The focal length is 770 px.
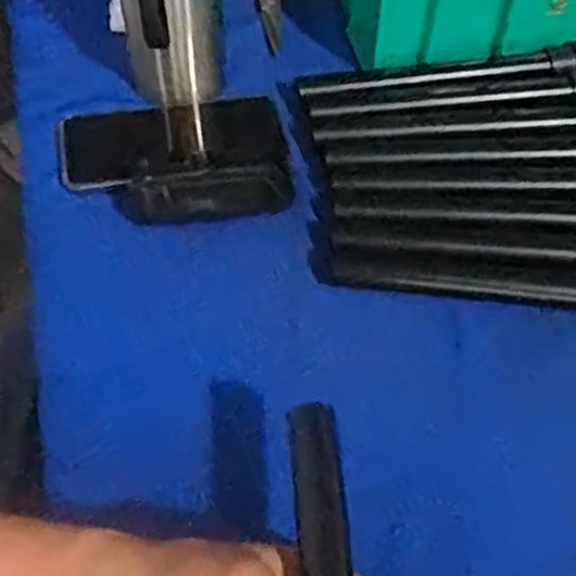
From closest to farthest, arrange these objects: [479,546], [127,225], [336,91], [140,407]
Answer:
[479,546]
[140,407]
[127,225]
[336,91]

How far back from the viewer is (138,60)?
1.863 feet

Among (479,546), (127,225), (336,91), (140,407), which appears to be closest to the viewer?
(479,546)

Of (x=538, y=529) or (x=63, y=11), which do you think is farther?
(x=63, y=11)

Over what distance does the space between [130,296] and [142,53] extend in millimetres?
181

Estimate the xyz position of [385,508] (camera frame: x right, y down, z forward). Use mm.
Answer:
(56, 125, 439)

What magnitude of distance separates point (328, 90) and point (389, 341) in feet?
0.749

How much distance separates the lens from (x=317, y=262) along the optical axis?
20.71 inches

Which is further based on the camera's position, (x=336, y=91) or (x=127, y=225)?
(x=336, y=91)

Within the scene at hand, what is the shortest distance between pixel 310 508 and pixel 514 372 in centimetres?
18.0

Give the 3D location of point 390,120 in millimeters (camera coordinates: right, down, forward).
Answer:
(80, -130, 592)

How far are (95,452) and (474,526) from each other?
0.219 m

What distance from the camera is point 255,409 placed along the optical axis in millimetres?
467

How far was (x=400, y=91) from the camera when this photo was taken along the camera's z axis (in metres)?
0.611

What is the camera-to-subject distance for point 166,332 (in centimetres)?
50.2

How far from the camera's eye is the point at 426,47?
0.621 metres

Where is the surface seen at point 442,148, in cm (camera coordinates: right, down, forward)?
(11.8, -10.6, 57.7)

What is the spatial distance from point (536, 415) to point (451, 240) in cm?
13.5

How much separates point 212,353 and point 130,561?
159mm

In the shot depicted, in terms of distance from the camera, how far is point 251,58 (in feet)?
2.129

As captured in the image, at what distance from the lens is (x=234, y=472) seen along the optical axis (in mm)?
443

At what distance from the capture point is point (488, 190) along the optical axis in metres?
0.554

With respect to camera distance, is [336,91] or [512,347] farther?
[336,91]
